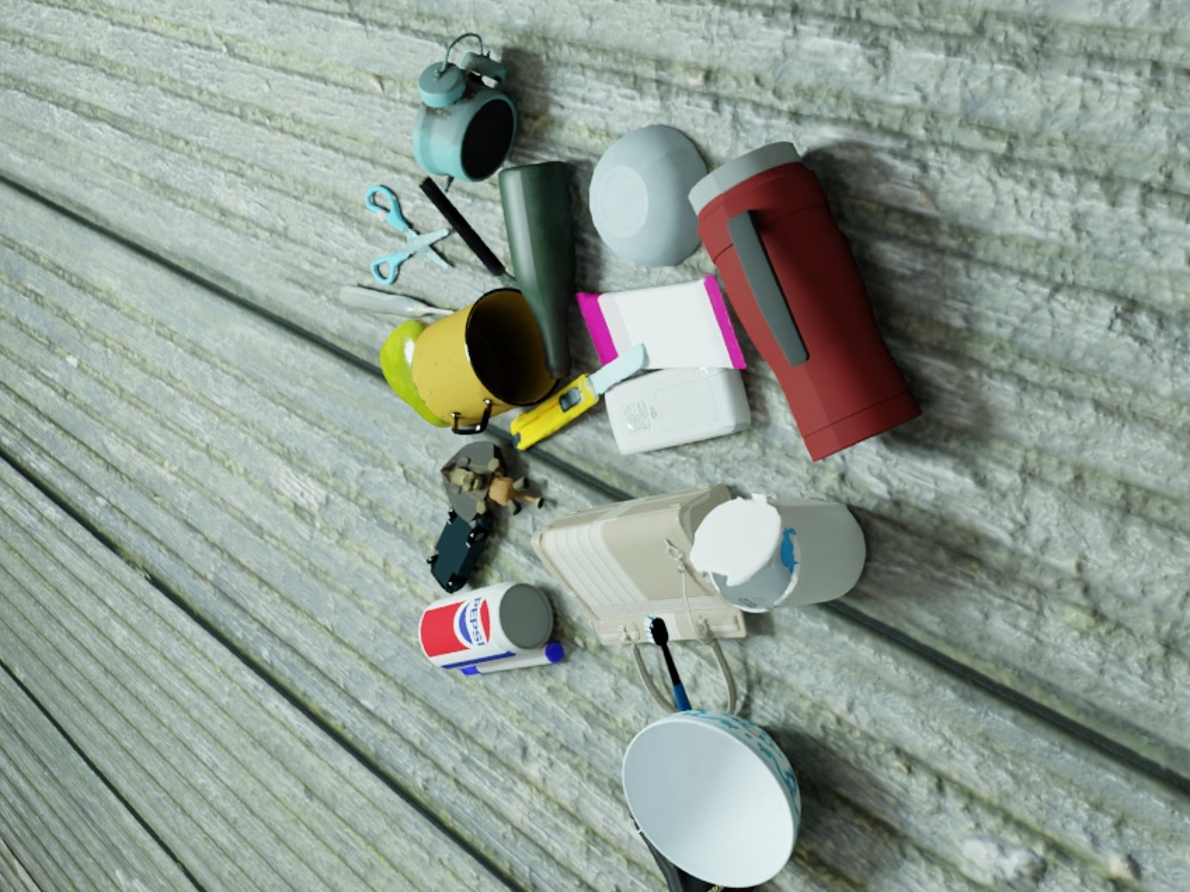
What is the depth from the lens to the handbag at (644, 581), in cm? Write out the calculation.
Opposite edges: (664, 493), (664, 710)
Physical size parallel to the image plane ~ 17.7 cm
Size in pixels = 710 - 493 = 217 px
Focal length ~ 1290 px
Distance = focal length * physical size / size in pixels = 1290 * 17.7 / 217 = 105.2 cm
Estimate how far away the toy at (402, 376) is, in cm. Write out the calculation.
Opposite edges: (409, 319), (433, 426)
Physical size parallel to the image plane ~ 10.3 cm
Size in pixels = sqrt((433 - 409)**2 + (426 - 319)**2) = 110 px
Distance = focal length * physical size / size in pixels = 1290 * 10.3 / 110 = 120.8 cm
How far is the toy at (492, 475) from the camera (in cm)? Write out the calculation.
Opposite edges: (446, 494), (542, 495)
Physical size parallel to the image plane ~ 8.7 cm
Size in pixels = sqrt((542 - 446)**2 + (495 - 494)**2) = 96 px
Distance = focal length * physical size / size in pixels = 1290 * 8.7 / 96 = 116.9 cm
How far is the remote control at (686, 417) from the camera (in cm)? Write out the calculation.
Opposite edges: (608, 421), (746, 391)
Physical size parallel to the image plane ~ 10.9 cm
Size in pixels = sqrt((746 - 608)**2 + (421 - 391)**2) = 141 px
Distance = focal length * physical size / size in pixels = 1290 * 10.9 / 141 = 99.7 cm
